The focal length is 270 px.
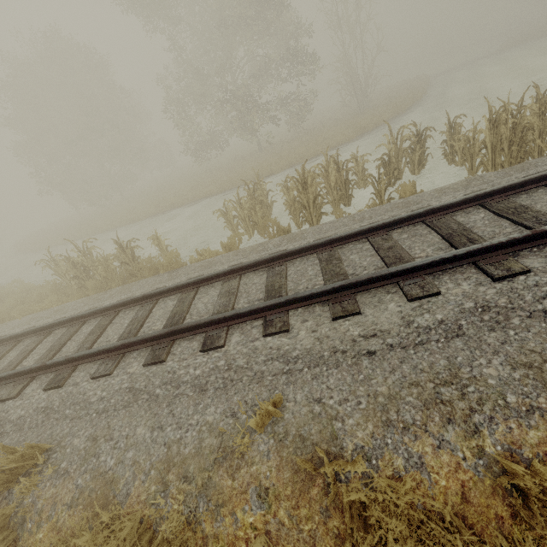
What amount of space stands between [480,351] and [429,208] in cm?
290

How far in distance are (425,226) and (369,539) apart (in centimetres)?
450

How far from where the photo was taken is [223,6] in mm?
18781

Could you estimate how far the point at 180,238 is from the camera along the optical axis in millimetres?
12898

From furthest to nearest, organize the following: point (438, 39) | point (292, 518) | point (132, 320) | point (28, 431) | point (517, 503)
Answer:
point (438, 39) → point (132, 320) → point (28, 431) → point (292, 518) → point (517, 503)

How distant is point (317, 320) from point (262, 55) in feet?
78.4

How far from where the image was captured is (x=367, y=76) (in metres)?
24.0

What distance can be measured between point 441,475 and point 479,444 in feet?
1.36

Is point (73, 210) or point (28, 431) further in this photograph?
point (73, 210)

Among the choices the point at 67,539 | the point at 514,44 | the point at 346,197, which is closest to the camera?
the point at 67,539

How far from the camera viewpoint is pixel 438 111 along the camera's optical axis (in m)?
16.6

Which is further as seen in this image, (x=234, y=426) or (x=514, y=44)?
(x=514, y=44)

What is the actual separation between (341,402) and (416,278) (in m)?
1.98

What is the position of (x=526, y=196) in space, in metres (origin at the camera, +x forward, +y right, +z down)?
(4.57, 4.22, -1.29)

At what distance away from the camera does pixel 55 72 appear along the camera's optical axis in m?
24.0

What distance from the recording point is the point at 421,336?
3.14 m

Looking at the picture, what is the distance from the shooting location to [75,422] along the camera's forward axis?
3.97 meters

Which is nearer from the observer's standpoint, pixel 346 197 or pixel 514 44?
pixel 346 197

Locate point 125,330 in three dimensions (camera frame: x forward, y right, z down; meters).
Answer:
(5.33, -2.89, 1.11)

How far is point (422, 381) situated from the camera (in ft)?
9.04

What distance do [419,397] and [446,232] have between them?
291 centimetres

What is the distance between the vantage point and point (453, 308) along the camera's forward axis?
3.21m

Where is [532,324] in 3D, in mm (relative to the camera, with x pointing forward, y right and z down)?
(2865, 2717, 533)
